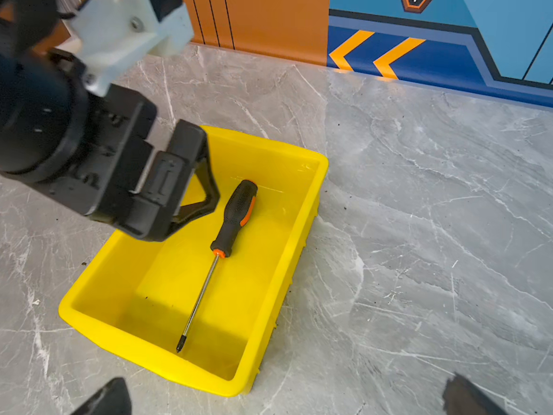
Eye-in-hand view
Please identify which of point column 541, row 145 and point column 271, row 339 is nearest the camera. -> point column 271, row 339
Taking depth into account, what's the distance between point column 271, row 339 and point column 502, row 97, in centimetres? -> 51.8
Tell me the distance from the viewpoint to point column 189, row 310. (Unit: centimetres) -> 34.3
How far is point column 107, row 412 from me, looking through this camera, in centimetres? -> 8.5
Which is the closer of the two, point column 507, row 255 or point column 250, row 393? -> point column 250, row 393
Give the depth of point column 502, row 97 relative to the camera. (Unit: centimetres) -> 51.5
